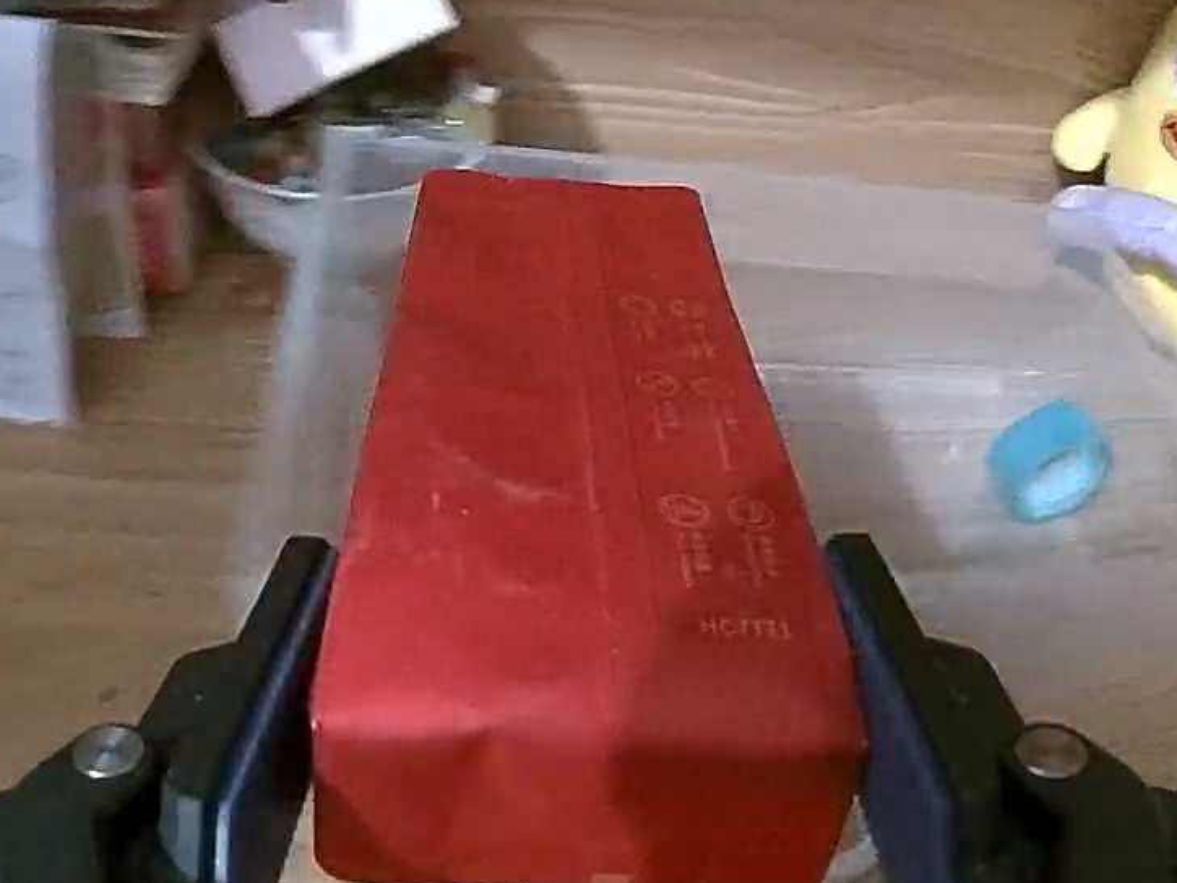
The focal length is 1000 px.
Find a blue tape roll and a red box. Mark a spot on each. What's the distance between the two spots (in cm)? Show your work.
Blue tape roll: at (1047, 461), depth ≈ 28.9 cm
Red box: at (586, 666), depth ≈ 9.1 cm
Difference across the image ≈ 14.7 cm
Depth difference = 28.9 - 9.1 = 19.8 cm
Straight-line distance = √(difference across the image² + depth difference²) = √(14.7² + 19.8²) = 24.7 cm
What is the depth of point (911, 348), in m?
0.351
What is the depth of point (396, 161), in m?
0.288
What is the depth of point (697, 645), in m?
0.095
